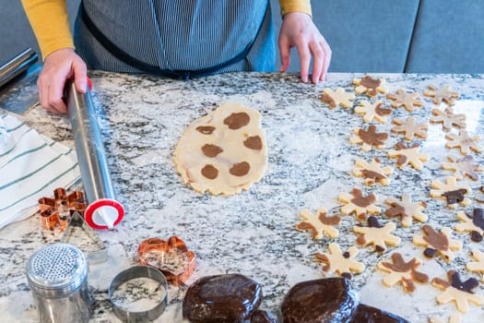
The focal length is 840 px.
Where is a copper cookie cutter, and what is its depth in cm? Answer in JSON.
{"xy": [168, 257], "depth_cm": 132.6}
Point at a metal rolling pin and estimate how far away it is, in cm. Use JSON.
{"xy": [93, 161], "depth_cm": 140.9}
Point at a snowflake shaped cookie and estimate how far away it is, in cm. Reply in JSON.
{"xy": [437, 243], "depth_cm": 135.7}
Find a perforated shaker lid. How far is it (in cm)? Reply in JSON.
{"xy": [57, 269], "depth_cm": 118.4}
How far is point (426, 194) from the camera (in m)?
1.450
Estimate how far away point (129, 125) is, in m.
1.558
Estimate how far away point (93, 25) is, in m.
1.684
